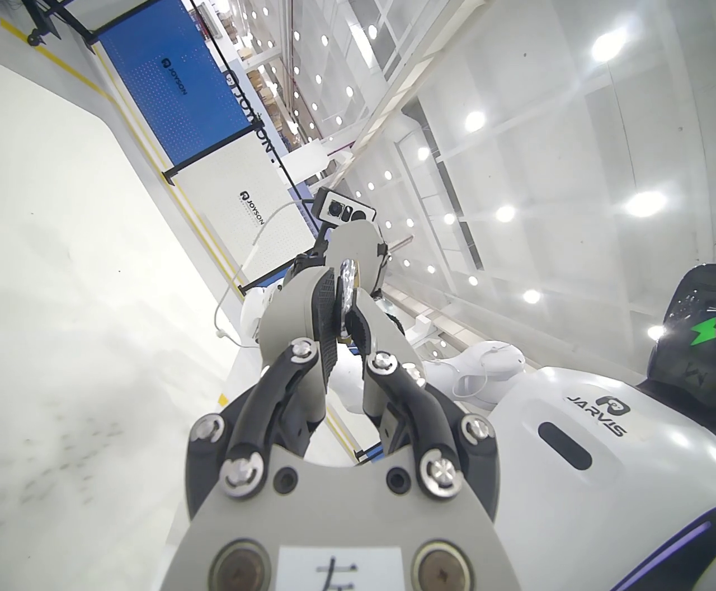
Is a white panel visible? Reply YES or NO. YES
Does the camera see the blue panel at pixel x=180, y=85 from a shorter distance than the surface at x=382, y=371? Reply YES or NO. NO
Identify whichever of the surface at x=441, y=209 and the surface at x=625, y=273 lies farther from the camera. surface at x=441, y=209
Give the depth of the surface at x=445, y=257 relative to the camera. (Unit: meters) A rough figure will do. 6.1
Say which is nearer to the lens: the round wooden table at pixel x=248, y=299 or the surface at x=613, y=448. Not in this picture
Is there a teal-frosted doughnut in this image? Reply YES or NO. NO
